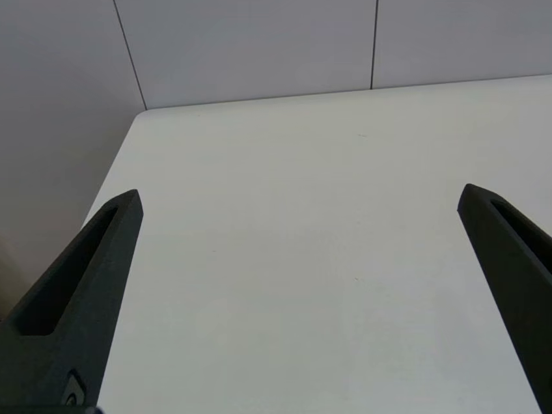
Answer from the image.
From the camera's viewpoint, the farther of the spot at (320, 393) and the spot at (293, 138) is the spot at (293, 138).
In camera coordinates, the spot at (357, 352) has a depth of 348 mm.
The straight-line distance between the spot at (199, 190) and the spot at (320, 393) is 305 mm.
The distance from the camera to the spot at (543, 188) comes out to 496 mm.
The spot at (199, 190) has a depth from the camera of 541 mm.
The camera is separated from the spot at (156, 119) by 706 mm.
